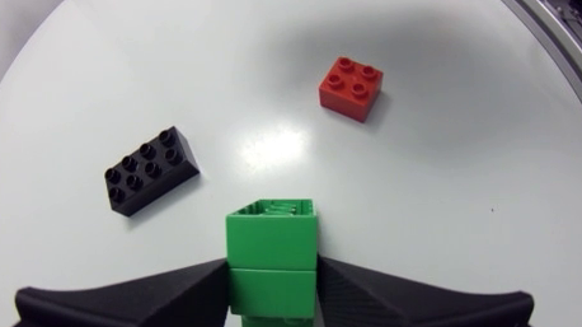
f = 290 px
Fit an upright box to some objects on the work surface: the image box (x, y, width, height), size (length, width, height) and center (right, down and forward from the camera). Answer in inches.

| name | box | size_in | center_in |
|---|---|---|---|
| red toy brick | [319, 57, 63, 65] | [1.3, 1.3, 0.9] | [1.6, -1.8, 7.0] |
| black toy brick | [104, 127, 96, 89] | [2.5, 1.3, 0.9] | [-3.6, 0.2, 6.9] |

